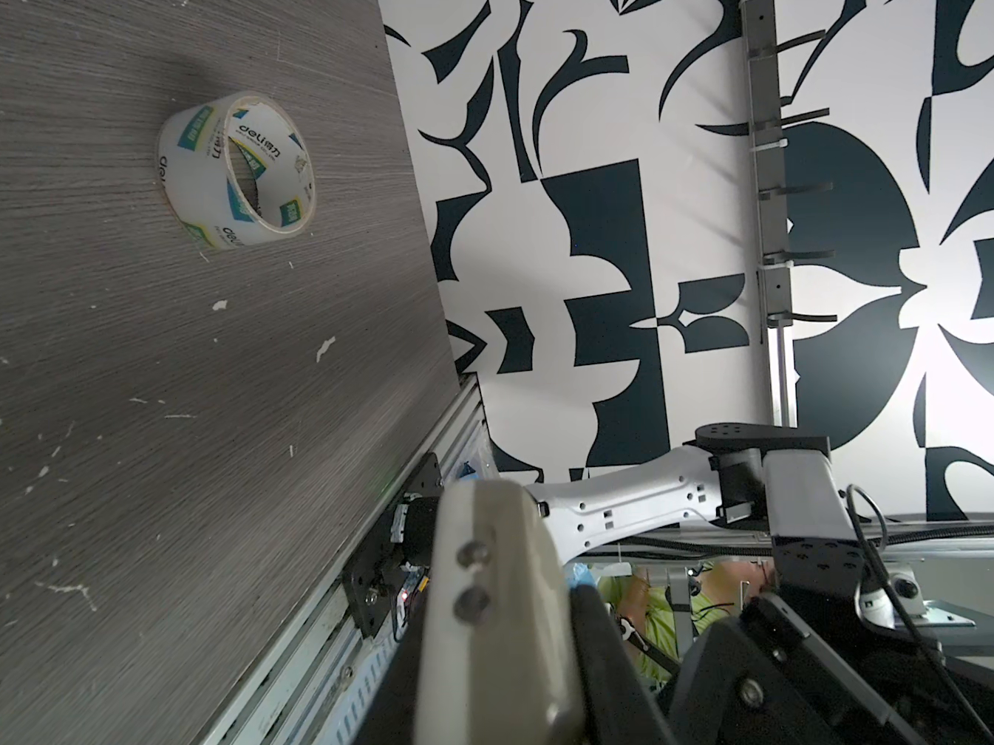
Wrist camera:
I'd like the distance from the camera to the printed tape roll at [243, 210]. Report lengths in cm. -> Roughly 29.5 cm
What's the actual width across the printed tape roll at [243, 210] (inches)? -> Roughly 3.8 in
